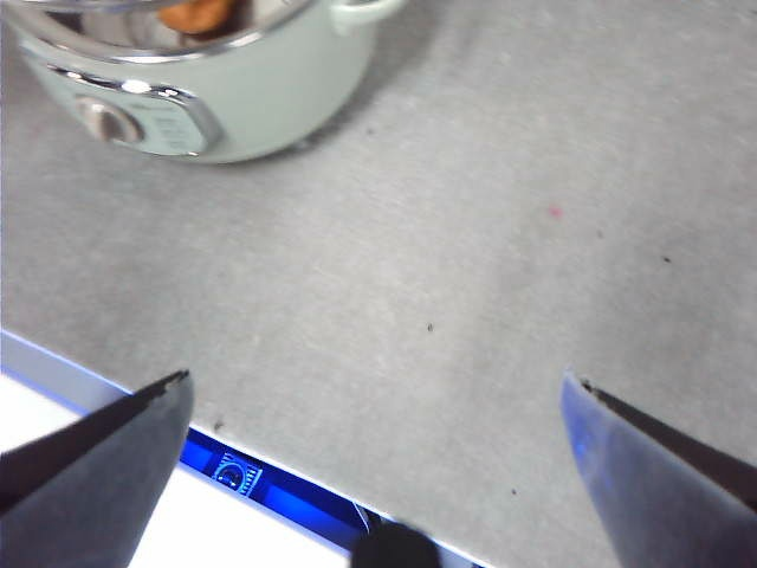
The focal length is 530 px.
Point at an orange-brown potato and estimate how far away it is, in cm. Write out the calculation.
Position in the image: (187, 18)
Endpoints: (159, 17), (228, 17)
Apparent size = 228 - 159 = 69 px
Actual size ≈ 4.4 cm
Depth = focal length · actual size / apparent size = 530 · 4.4 / 69 = 33.8 cm
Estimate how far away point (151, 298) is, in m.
0.395
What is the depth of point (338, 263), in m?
0.404
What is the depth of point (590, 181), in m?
0.422
